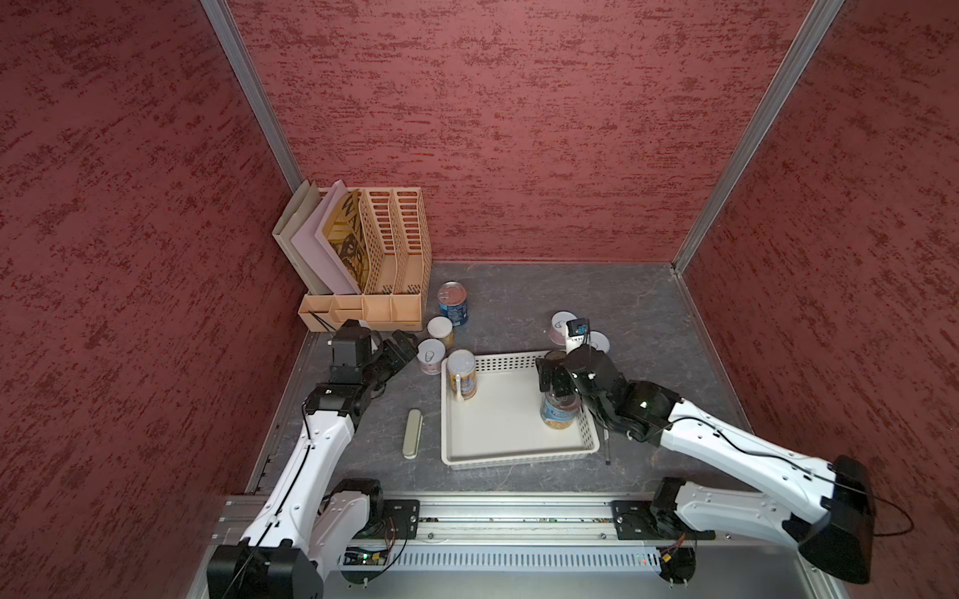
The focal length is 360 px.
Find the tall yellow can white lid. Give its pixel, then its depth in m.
(461, 362), 0.834 m
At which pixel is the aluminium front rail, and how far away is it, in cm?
(471, 520), 76.6 cm
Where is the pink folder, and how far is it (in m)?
(312, 241), 0.881 m
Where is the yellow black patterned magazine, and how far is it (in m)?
(347, 233), 1.014 m
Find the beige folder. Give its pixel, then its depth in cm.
(308, 195), 96.6 cm
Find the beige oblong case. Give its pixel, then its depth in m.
(415, 418), 0.857 m
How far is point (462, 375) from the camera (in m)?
0.821
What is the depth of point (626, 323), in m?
1.089
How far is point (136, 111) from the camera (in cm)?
57.1
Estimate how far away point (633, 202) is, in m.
1.088
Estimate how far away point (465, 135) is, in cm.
92.2
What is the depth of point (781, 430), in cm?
83.7
